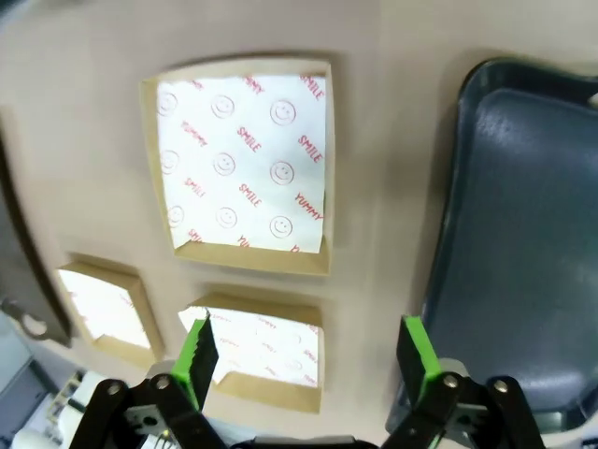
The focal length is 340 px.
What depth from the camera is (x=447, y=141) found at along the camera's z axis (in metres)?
0.206

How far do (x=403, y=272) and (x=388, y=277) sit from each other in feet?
0.042

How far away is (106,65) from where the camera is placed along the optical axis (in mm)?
229

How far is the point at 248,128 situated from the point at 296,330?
0.629ft

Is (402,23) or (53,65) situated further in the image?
(53,65)

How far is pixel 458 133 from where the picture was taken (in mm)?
174

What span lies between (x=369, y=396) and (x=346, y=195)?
244 millimetres

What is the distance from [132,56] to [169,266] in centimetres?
19.9

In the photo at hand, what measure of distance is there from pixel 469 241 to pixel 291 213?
13.6 centimetres

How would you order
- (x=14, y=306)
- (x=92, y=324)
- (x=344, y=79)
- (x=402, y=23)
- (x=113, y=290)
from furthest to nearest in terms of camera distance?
(x=14, y=306) > (x=92, y=324) > (x=113, y=290) > (x=344, y=79) > (x=402, y=23)

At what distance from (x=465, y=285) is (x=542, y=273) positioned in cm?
6.8

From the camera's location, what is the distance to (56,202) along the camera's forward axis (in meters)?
0.321

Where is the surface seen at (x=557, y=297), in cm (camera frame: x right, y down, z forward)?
(22.3, 5.7, 23.1)

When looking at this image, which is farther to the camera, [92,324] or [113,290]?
[92,324]

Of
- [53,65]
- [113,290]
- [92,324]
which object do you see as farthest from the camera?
[92,324]

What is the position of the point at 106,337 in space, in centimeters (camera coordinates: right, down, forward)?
(-27.7, 15.1, 41.9)

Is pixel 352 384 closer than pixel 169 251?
No

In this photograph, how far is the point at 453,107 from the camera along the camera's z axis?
19.4 cm

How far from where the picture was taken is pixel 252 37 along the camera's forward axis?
20.1 centimetres

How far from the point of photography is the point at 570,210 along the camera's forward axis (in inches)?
7.71

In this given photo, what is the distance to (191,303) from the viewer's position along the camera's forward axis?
31.2 centimetres

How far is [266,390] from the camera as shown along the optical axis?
36.6 centimetres

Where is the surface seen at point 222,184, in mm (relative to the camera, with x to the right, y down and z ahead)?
(-60, -37, 260)
